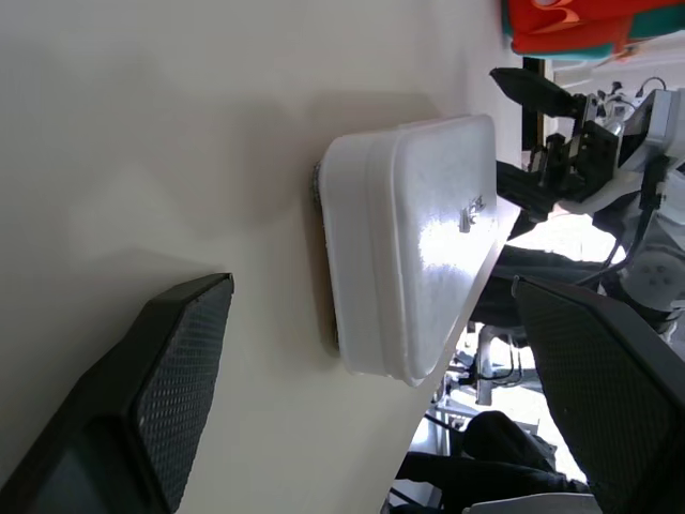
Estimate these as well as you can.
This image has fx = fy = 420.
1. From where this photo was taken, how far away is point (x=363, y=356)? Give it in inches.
I'd say 5.2 in.
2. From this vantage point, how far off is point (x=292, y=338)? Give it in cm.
That's 12.6 cm.
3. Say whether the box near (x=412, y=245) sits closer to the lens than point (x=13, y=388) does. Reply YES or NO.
NO
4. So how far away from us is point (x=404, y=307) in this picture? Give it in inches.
Somewhere near 4.8 in.
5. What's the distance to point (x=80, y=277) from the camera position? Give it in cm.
Depth: 7.4 cm.
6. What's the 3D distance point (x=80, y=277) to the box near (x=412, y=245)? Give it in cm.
My estimate is 7.9 cm.
